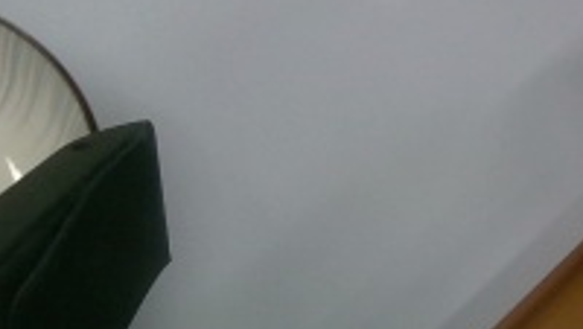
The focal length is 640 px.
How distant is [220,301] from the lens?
18.2cm

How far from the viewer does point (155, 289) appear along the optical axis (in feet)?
0.602

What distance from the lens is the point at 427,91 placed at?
219mm

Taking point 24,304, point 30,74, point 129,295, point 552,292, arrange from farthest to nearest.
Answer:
point 30,74, point 552,292, point 129,295, point 24,304

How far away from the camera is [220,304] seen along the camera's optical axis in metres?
0.181

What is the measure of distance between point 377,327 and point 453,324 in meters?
0.021

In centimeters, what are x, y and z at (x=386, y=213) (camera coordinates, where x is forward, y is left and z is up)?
(19.4, -2.9, -1.5)

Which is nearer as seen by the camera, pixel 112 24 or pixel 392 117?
pixel 392 117

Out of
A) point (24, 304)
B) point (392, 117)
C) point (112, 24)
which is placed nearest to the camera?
point (24, 304)

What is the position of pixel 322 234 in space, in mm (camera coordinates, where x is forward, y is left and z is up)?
(191, -10, -20)

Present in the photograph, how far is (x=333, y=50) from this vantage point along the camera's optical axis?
0.750 ft

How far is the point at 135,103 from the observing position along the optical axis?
21.7cm

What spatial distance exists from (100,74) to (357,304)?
0.116 meters

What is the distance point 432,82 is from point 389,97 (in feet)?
0.058

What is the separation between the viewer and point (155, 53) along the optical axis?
0.228 metres

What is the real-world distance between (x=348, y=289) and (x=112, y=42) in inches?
4.78

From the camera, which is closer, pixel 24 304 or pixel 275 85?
pixel 24 304

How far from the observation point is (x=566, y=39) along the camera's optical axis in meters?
0.231

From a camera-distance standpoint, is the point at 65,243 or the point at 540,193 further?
the point at 540,193

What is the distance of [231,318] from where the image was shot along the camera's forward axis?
179 mm

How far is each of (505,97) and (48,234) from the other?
0.180 m

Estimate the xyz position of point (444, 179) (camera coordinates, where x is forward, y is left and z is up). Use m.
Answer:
(0.200, -0.049, -0.005)
